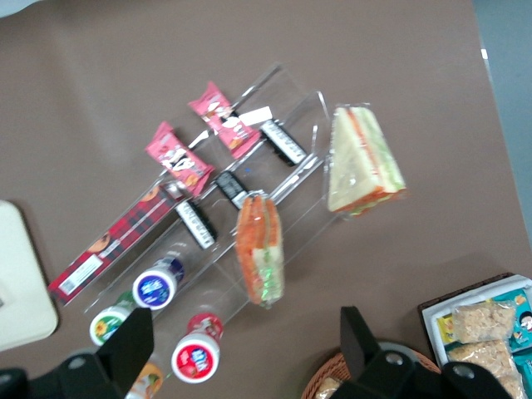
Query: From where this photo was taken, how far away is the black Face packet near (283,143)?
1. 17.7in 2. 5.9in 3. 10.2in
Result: 1
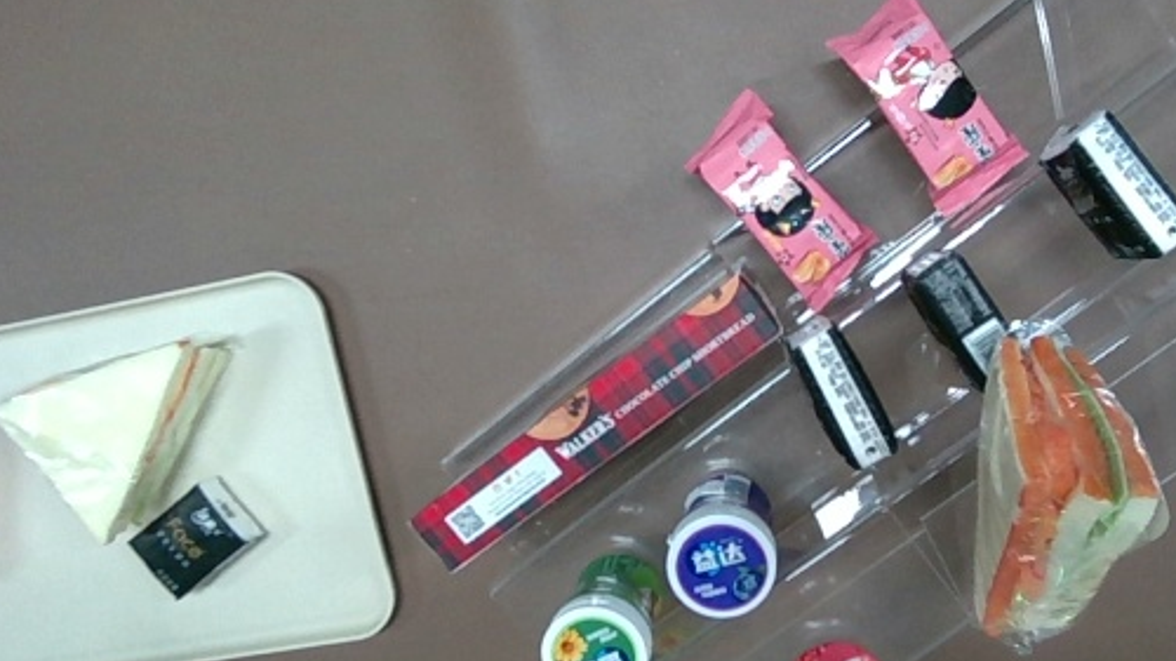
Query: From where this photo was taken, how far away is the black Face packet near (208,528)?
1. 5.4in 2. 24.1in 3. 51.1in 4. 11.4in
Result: 2
